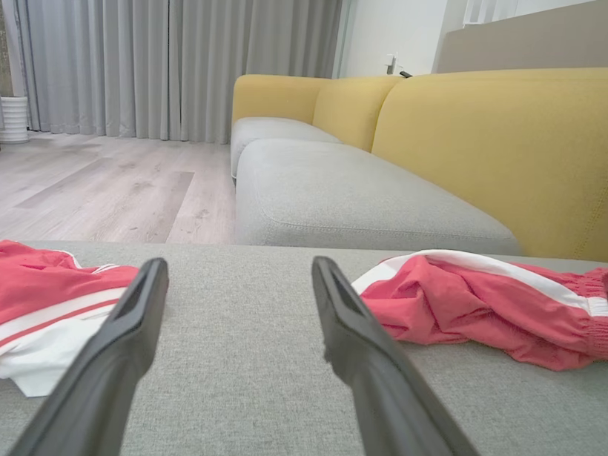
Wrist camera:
Question: quick q: the spot at pixel (64, 321) farther from cam than the red cloth near (511, 306)? True or false?
Answer: False

Question: Which is closer to where the photo was taken from, the spot at pixel (431, 149) or the spot at pixel (210, 110)? Answer in a sentence.
Answer: The spot at pixel (431, 149) is nearer.

Question: Please report the distance between the lens and the spot at pixel (83, 130). Use centimetres. Tell me briefly.
Answer: Roughly 332 cm from the viewpoint.

Question: What's the z-distance of the spot at pixel (41, 136) from the camera (centimetres)? Tell me briefly.
Answer: Depth: 300 cm.

Question: what is distance of the spot at pixel (156, 70) to the camera
Use centimetres. Tell me briefly.
Answer: Roughly 331 cm.

